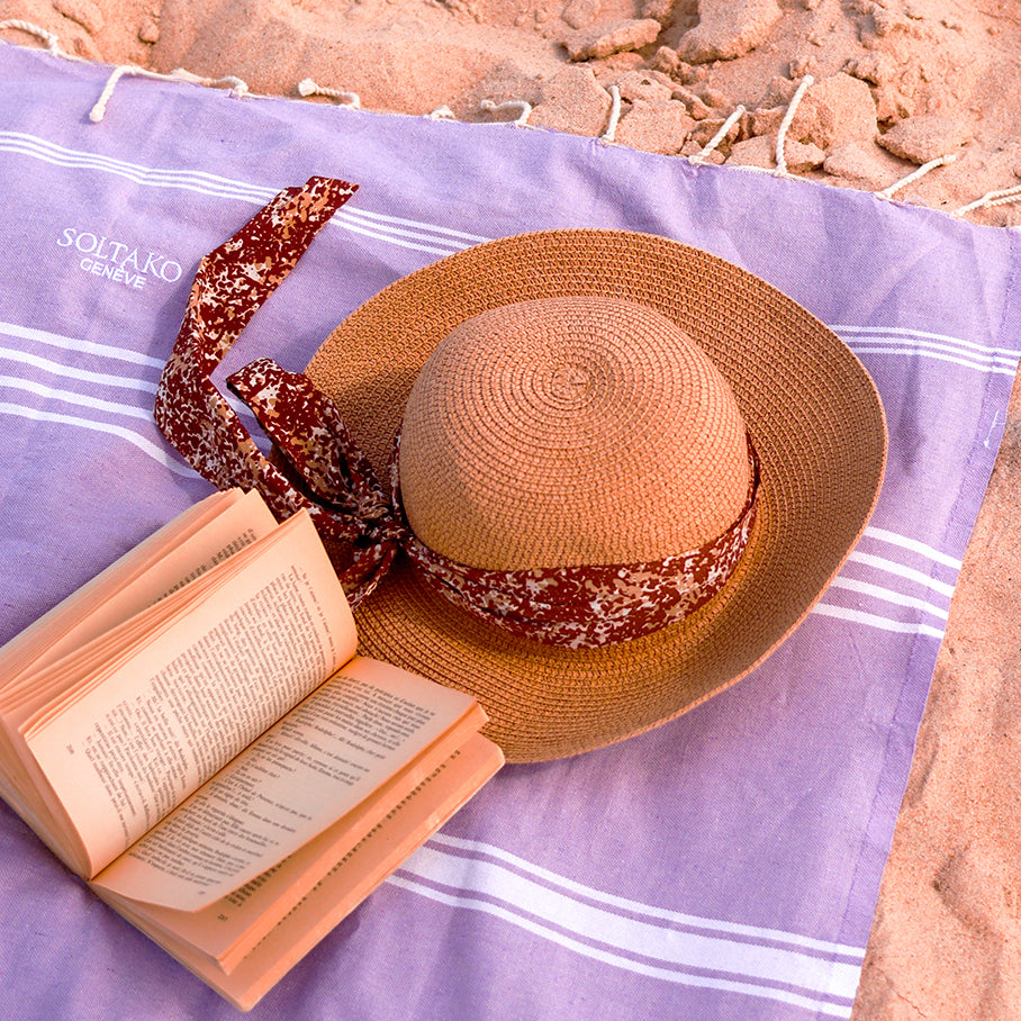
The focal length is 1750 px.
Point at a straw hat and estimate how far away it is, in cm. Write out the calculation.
Location: (603, 464)
Opposite edges: (315, 383), (873, 505)
Size in pixels = √((873 - 315)² + (505 - 383)²) = 571 px
True size ≈ 30.0 cm
Depth = focal length · true size / size in pixels = 1750 · 30.0 / 571 = 91.9 cm
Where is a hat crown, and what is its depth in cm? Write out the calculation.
Location: (569, 439)
Opposite edges: (404, 442), (744, 435)
Size in pixels = √((744 - 404)² + (442 - 435)²) = 340 px
True size ≈ 17.1 cm
Depth = focal length · true size / size in pixels = 1750 · 17.1 / 340 = 88.0 cm
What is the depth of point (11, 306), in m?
1.129
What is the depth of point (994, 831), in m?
0.925
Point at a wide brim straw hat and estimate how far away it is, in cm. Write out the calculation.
Location: (783, 427)
Opposite edges: (364, 652), (832, 333)
Size in pixels = √((832 - 364)² + (652 - 333)²) = 566 px
True size ≈ 31.2 cm
Depth = focal length · true size / size in pixels = 1750 · 31.2 / 566 = 96.5 cm
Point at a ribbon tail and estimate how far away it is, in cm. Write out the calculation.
Location: (222, 326)
Opposite edges: (205, 475), (282, 191)
Size in pixels = √((282 - 205)² + (475 - 191)²) = 294 px
True size ≈ 18.5 cm
Depth = focal length · true size / size in pixels = 1750 · 18.5 / 294 = 110.1 cm
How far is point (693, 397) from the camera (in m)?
0.879
